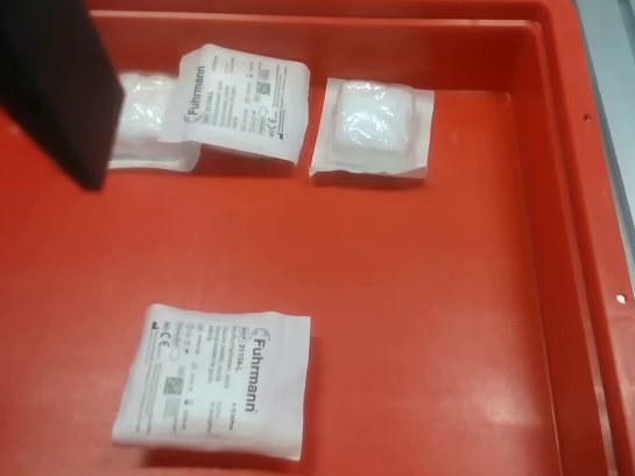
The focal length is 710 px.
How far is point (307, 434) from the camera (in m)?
0.365
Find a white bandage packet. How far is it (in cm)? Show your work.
Position in the image: (216, 382)
Edges: (130, 372), (304, 388)
Apparent size = √((304 - 130)² + (388 - 372)²) = 175 px
Actual size ≈ 8.4 cm
Depth = focal length · actual size / apparent size = 710 · 8.4 / 175 = 34.1 cm
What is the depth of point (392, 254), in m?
0.418
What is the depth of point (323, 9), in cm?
42.4
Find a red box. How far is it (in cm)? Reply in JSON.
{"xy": [478, 351], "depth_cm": 39.1}
